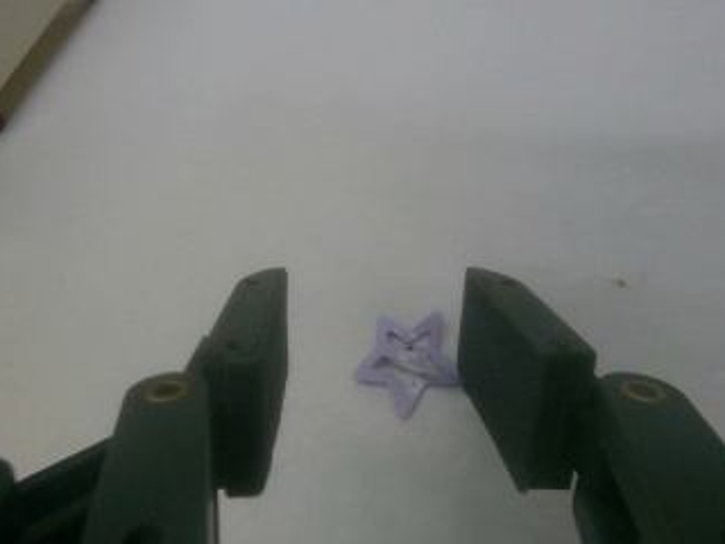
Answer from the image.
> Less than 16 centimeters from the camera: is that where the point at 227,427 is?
yes
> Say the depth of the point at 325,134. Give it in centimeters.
The camera is 19.4 centimeters from the point at 325,134.
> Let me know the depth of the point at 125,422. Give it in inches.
About 2.4 inches from the camera.
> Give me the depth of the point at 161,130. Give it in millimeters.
The depth is 233 millimeters.
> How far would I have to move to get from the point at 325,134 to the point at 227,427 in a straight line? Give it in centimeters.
14.5 centimeters
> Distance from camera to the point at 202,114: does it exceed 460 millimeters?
no
